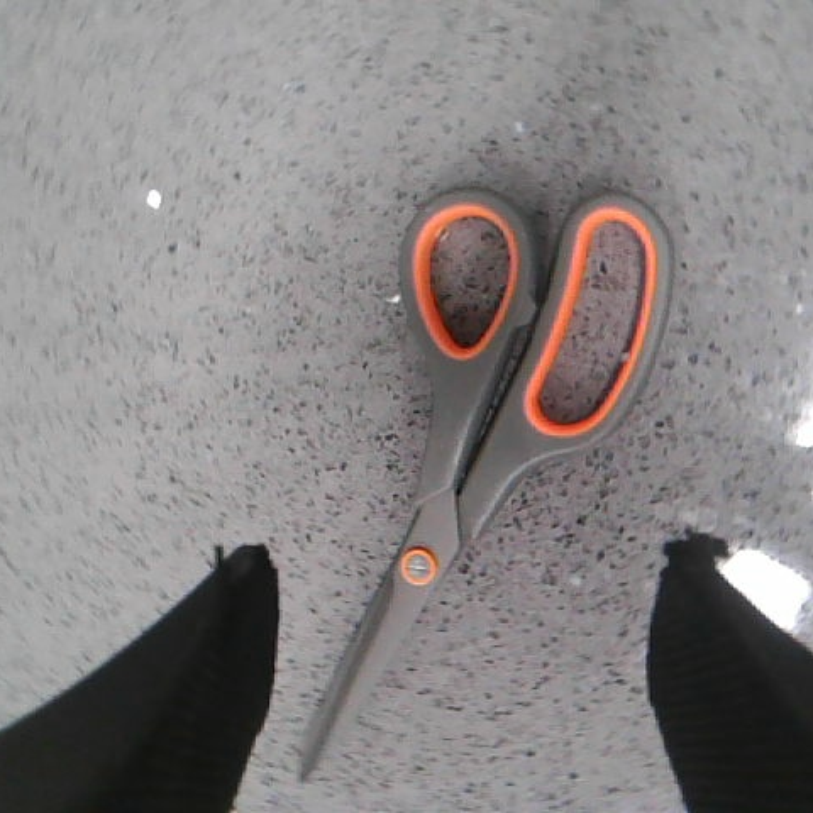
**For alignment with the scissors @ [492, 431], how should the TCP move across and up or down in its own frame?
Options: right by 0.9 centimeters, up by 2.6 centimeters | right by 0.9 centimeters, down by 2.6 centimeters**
right by 0.9 centimeters, down by 2.6 centimeters

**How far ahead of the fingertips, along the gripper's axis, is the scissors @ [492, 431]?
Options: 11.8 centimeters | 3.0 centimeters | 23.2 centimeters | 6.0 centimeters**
11.8 centimeters

